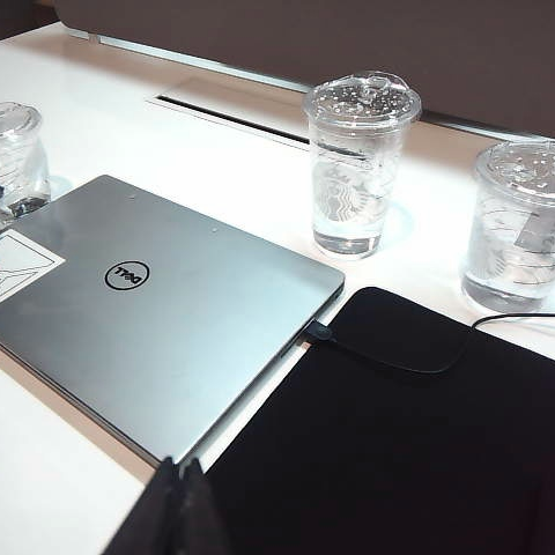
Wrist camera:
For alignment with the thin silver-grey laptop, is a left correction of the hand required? Yes
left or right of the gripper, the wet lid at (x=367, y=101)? Right
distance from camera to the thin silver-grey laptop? About 43.9 cm
